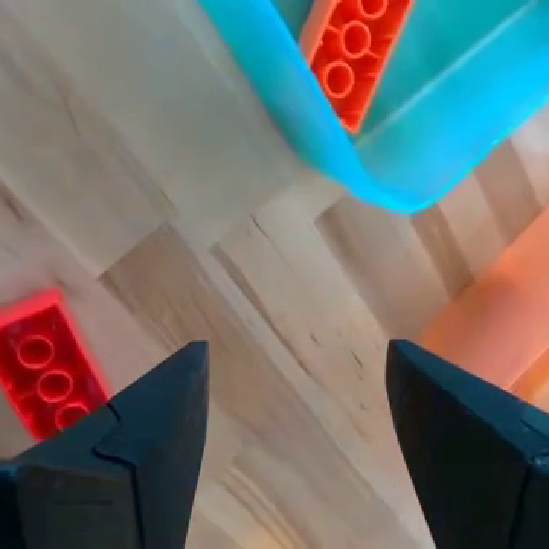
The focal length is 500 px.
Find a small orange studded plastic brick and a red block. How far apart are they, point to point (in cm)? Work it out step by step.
Small orange studded plastic brick: at (354, 28), depth ≈ 18.8 cm
Red block: at (28, 342), depth ≈ 18.1 cm
Gap across the image ≈ 17.0 cm
Depth gap = 18.8 − 18.1 = 0.7 cm
Total distance = √(gap across the image² + depth gap²) = √(17.0² + 0.7²) = 17.0 cm
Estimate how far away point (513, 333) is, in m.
0.234
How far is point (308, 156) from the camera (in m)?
0.209
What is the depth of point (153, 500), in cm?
6.6
